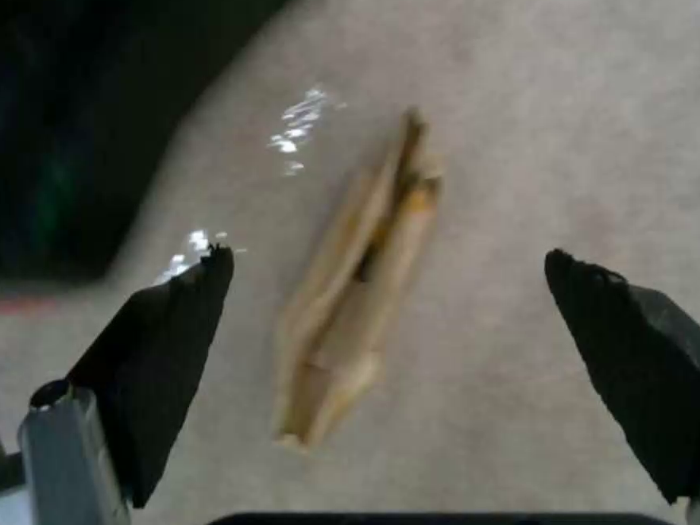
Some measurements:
<question>Find the distance between the bag at (x=353, y=293) and the camera. [inches] Just the number.</question>
<answer>11.2</answer>
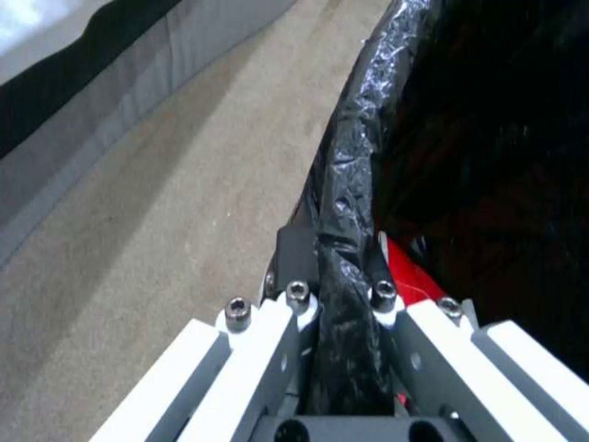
<question>Find the distance between point (x=362, y=362) and the camera. [inches] Just the number.</question>
<answer>3.4</answer>
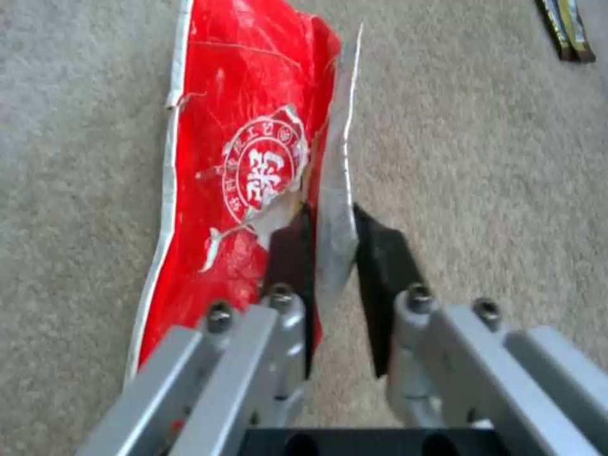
<question>Find the distance between the red snack packet at (x=240, y=171) and the camera. [inches] Just the number.</question>
<answer>6.0</answer>
